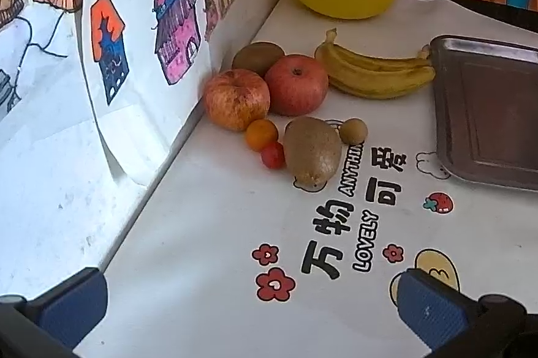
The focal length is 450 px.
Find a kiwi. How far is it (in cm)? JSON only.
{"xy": [312, 144], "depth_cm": 41.3}
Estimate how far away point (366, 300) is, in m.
0.343
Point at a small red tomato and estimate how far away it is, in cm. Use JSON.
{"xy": [271, 153], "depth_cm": 44.1}
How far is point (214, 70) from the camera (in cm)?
50.6
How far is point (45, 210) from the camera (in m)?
0.278
